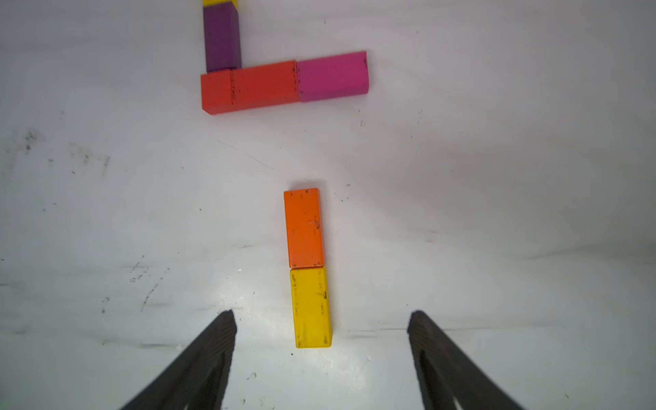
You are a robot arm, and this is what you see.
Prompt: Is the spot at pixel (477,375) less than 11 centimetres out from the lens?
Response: yes

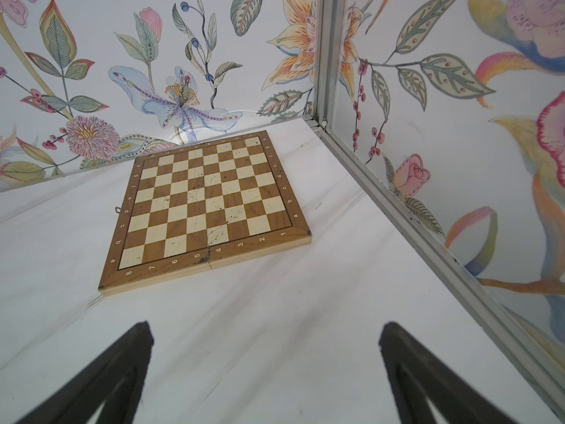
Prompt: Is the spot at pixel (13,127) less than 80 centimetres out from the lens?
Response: yes

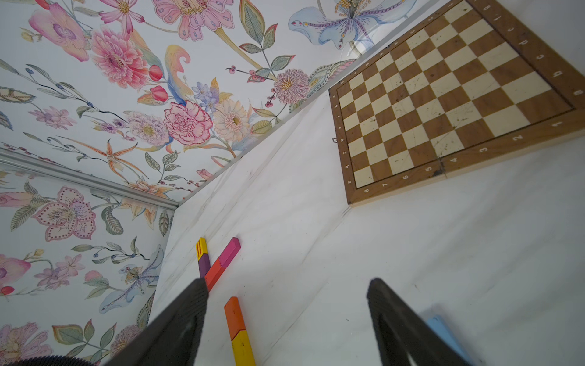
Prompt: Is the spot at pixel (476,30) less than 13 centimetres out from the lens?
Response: no

